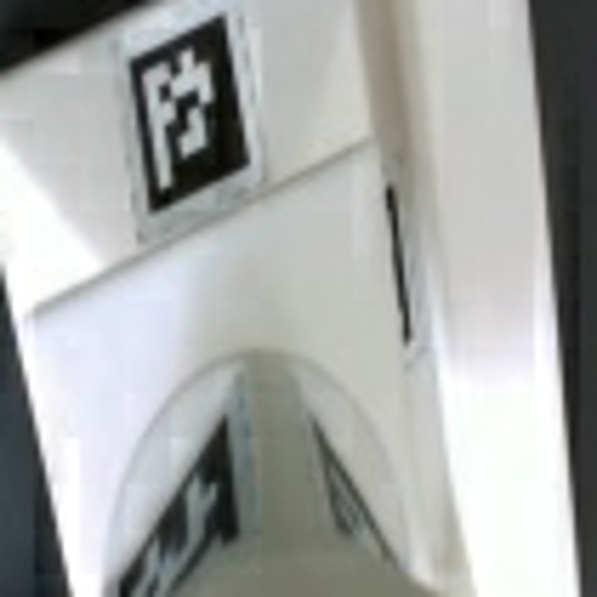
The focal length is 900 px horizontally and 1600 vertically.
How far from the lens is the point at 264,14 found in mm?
181

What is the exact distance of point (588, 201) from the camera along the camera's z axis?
0.688 feet

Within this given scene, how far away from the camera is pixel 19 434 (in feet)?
0.653

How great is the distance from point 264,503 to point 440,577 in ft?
0.367

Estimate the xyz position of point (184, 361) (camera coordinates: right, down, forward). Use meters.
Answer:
(-0.018, 0.005, 0.139)

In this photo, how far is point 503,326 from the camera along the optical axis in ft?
0.591

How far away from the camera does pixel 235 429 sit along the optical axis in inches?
4.50

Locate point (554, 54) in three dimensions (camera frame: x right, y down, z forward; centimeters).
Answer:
(5.7, -3.0, 20.3)

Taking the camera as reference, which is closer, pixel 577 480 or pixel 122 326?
pixel 122 326

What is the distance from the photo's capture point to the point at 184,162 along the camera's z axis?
176mm

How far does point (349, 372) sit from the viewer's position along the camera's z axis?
0.466 feet

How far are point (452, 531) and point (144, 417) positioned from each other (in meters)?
0.090

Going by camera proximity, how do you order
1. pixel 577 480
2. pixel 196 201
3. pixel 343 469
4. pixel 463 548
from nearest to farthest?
pixel 343 469
pixel 196 201
pixel 463 548
pixel 577 480

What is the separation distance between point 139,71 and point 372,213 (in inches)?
2.45

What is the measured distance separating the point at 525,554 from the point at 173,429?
0.304 feet

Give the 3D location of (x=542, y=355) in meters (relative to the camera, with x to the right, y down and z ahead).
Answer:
(0.049, 0.007, 0.182)

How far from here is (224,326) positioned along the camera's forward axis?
0.139 metres

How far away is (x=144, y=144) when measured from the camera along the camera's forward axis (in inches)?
6.97

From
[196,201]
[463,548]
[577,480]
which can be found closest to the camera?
[196,201]

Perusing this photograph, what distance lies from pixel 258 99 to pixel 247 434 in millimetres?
73

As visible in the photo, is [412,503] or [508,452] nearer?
[412,503]

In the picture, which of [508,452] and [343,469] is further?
[508,452]
